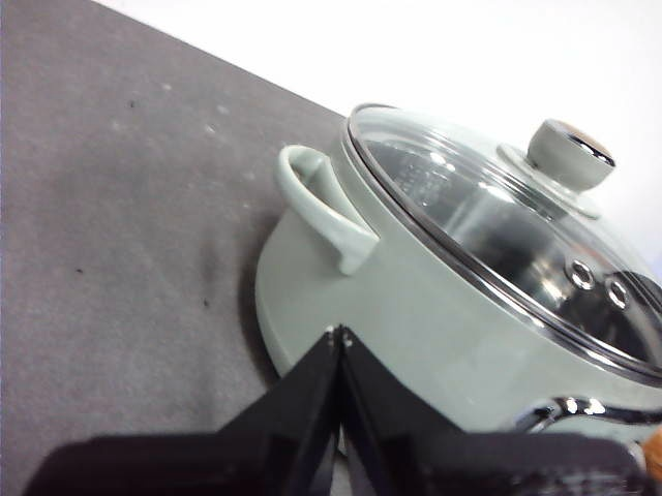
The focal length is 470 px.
<question>If x were measured leftward from the right edge, which of the knob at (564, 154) and the image centre would have the higher x, the object or the centre?</question>
<answer>The centre</answer>
<question>If the gripper swept sideways toward the knob, which of its sides, left or right, would the gripper reach first, as seen from the camera?</question>
<answer>Left</answer>
